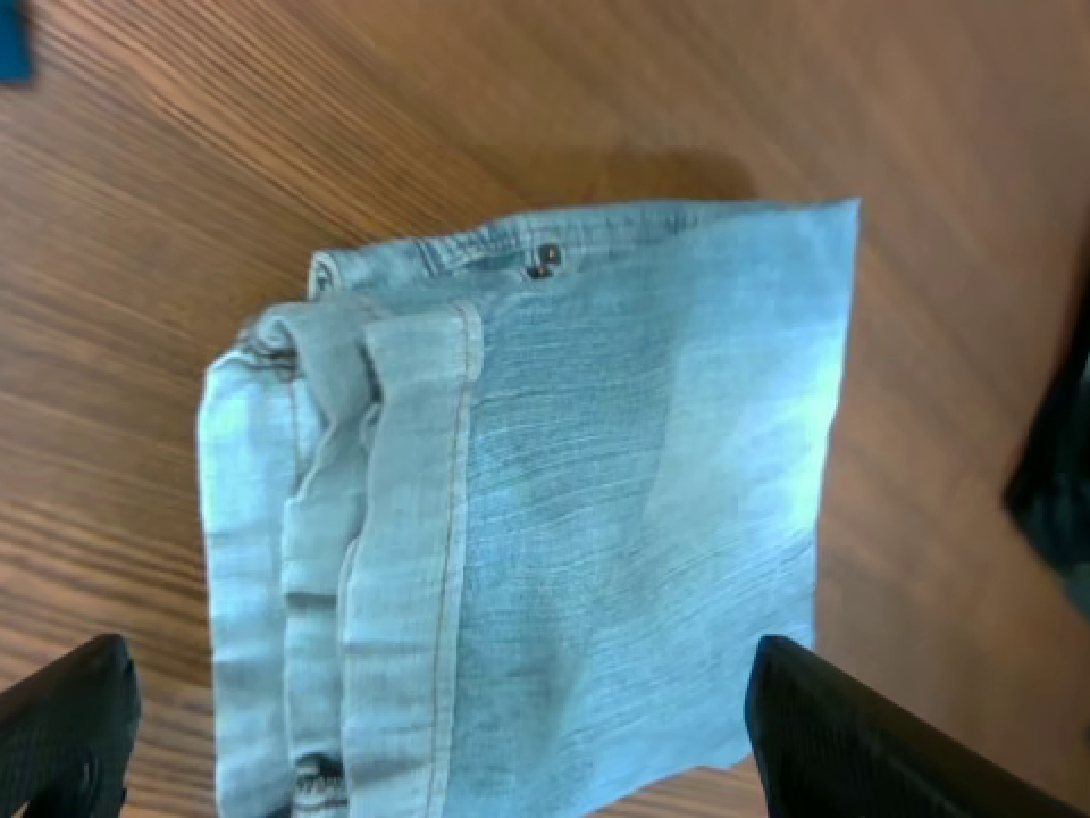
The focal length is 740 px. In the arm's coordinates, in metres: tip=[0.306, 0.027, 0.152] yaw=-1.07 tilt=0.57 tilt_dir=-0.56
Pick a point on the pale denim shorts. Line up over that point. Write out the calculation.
Pale denim shorts: pixel (516, 430)
Spot straight below the gripper: (222, 453)
Gap right in the image: about 0.084 m
Gap up in the image: about 0.003 m
Image right, in the arm's axes = (cos(yaw), sin(yaw)) = (cos(-1.07), sin(-1.07)) = (0.480, -0.877)
Image up, in the arm's axes = (-sin(yaw), cos(yaw)) = (0.877, 0.480)
Move = gap right * image right + gap up * image up = 0.084 * (0.480, -0.877) + 0.003 * (0.877, 0.480) = (0.043, -0.072) m
Goal = tip + move = (0.306, 0.027) + (0.043, -0.072) = (0.349, -0.045) m
Distance to move = sqrt(0.043^2 + (-0.072)^2) = 0.084 m
Lined up before the move (within 0.02 m)? 0.084 >= 0.02, so no
